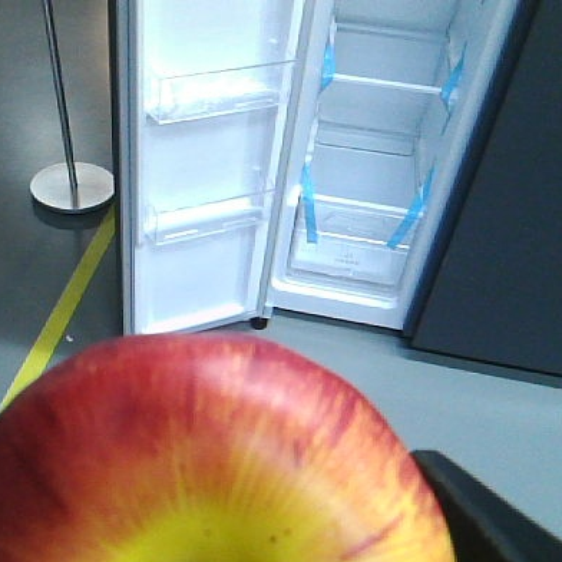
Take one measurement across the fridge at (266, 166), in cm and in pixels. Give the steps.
Physical size ≈ 73.4 cm
Edges: (116, 166), (463, 166)
Size in the image = 463 - 116 = 347 px
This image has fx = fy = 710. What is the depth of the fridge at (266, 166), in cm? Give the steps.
Depth = focal length * physical size / size in the image = 710 * 73.4 / 347 = 150.2 cm
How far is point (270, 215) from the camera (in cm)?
156.5
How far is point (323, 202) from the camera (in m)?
1.677
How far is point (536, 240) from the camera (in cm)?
149.7
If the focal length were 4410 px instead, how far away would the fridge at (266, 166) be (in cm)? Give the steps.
Depth = focal length * physical size / size in the image = 4410 * 73.4 / 347 = 932.8 cm
